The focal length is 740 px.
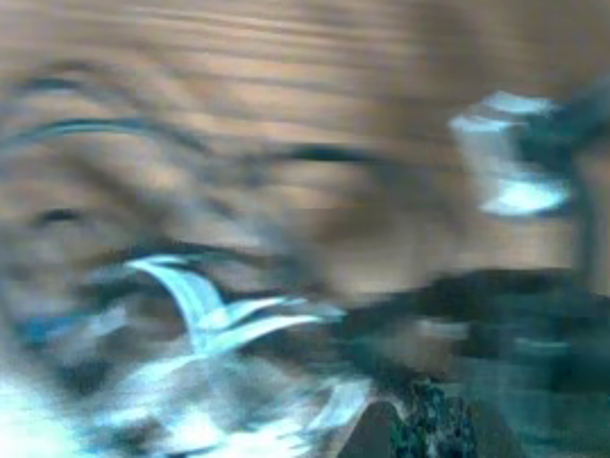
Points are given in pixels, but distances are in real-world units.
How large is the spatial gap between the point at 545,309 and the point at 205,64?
19.8 centimetres

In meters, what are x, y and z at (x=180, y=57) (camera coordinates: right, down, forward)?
(-0.054, -0.077, 0.340)

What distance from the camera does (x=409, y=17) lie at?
37.1 centimetres

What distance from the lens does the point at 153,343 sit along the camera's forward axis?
0.340 m

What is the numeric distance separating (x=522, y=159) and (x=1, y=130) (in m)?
0.211

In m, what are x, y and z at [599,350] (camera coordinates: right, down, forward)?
(0.089, 0.037, 0.214)

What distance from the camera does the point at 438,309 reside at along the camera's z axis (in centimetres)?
26.4

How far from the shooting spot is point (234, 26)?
0.346m

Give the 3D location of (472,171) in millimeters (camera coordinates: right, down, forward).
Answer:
(90, -31, 383)

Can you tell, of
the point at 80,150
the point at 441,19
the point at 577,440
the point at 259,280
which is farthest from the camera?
the point at 441,19

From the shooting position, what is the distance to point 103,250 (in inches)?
13.11

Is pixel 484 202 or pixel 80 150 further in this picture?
pixel 484 202

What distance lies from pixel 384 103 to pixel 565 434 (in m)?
0.200

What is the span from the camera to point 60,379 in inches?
12.97

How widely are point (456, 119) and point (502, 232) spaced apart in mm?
66

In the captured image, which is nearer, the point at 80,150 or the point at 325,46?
the point at 80,150

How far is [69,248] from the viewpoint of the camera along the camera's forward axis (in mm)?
329

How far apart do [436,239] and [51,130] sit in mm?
186

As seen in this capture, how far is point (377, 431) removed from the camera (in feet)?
0.275

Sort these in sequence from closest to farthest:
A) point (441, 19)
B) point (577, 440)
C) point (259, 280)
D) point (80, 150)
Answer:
point (577, 440)
point (80, 150)
point (259, 280)
point (441, 19)

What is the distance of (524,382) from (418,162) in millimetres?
180

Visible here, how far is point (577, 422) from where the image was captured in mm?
215

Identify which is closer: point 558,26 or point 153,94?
point 153,94
